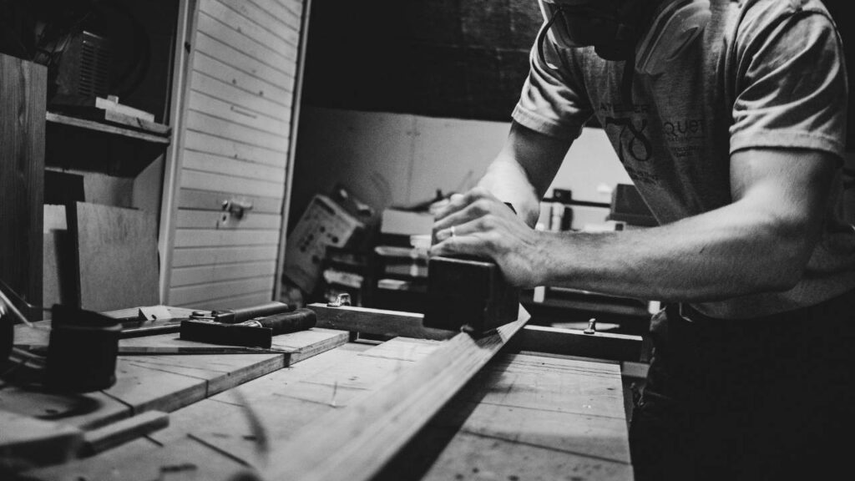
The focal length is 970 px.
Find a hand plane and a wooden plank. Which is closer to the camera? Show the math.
Hand plane: at (468, 296), depth ≈ 162.6 cm
Wooden plank: at (522, 341), depth ≈ 200.6 cm
Depths: 162.6 < 200.6
Answer: hand plane
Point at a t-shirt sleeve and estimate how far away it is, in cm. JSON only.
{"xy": [790, 83], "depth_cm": 152.0}
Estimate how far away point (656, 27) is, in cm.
168.2
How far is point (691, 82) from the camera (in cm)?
173.9
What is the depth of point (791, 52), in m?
1.53
